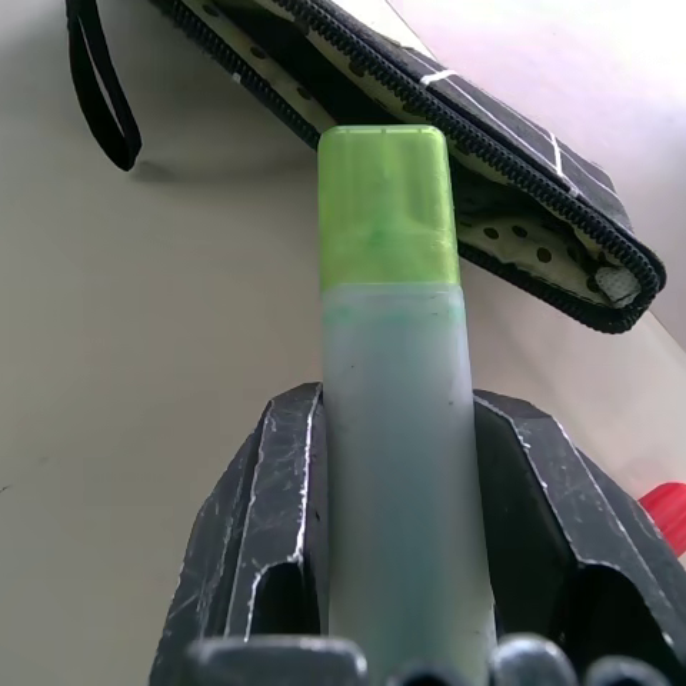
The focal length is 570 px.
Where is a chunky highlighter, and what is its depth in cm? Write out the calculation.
Position in the image: (393, 372)
Edge pixels: (325, 408), (472, 404)
Apparent span = sqrt((472 - 325)**2 + (408 - 404)**2) = 147 px
True span ~ 2.3 cm
Distance from the camera = focal length * true span / apparent span = 570 * 2.3 / 147 = 8.9 cm
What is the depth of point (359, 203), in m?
0.095
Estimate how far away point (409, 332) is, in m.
0.088
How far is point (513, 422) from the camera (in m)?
0.077
